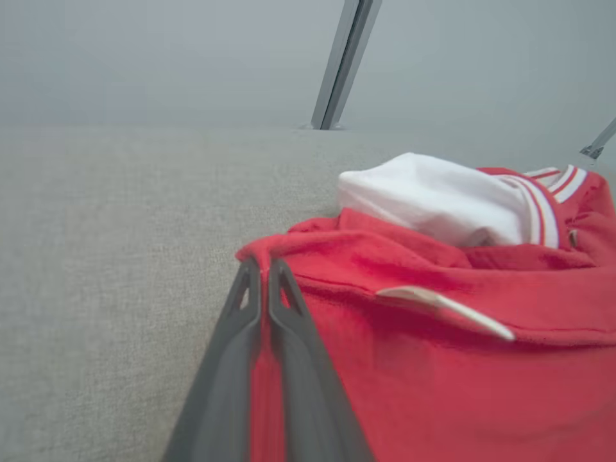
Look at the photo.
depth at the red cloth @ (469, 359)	15.3 cm
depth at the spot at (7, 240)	15.5 cm
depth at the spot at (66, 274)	15.0 cm
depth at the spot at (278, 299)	8.4 cm
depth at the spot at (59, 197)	18.7 cm
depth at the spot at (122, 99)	47.9 cm
